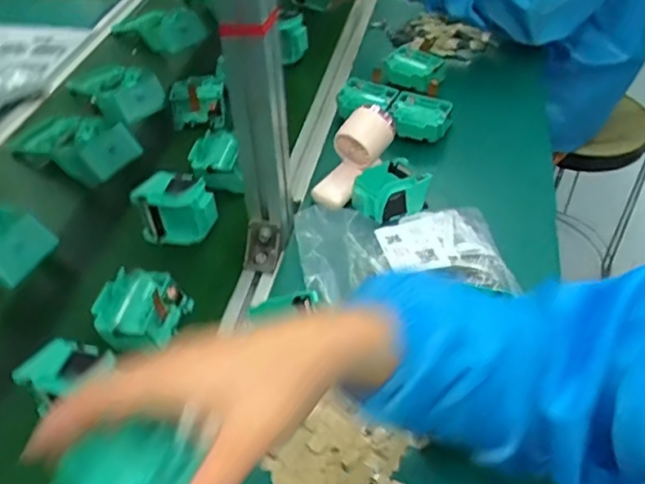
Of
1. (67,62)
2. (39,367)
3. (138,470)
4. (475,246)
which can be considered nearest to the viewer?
(138,470)

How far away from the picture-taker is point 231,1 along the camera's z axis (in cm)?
48.5

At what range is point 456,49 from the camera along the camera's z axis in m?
0.89

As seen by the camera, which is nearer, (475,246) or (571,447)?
(571,447)

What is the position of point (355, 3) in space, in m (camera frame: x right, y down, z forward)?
(0.054, -0.395, 0.999)

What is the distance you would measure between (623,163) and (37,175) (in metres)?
1.18

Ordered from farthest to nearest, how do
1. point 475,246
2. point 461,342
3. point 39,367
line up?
point 475,246 → point 39,367 → point 461,342

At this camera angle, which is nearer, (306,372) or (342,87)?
(306,372)

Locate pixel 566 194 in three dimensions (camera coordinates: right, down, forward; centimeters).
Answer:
(58.0, -11.4, 143.3)

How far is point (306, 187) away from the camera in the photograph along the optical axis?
733 mm

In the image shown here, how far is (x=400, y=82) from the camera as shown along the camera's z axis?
0.84 m

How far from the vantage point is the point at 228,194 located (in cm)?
76.0

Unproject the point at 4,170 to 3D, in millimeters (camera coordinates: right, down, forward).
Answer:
(-416, -94, 787)

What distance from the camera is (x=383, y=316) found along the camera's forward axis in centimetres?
35.1

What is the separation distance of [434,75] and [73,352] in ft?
1.87

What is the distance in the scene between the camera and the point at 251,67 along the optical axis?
0.52 m

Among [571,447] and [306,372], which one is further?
[571,447]

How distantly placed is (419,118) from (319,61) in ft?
0.79

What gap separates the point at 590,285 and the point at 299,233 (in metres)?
0.33

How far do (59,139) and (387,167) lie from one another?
44.4 centimetres

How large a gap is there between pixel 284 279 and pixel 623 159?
100.2cm

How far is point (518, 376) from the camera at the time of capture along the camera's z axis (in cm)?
37.3

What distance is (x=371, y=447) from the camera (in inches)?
19.77
